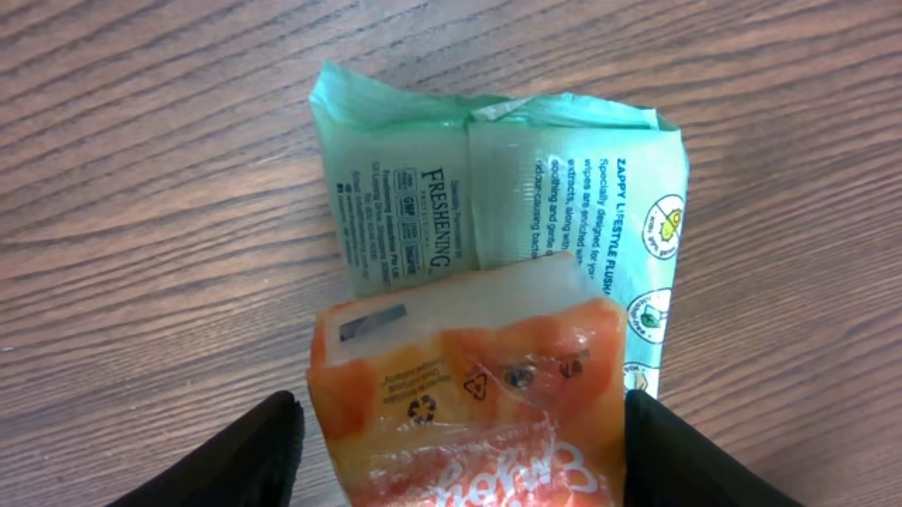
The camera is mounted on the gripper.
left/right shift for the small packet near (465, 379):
Right by 3 mm
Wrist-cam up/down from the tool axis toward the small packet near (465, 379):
Up
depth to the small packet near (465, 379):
74 mm
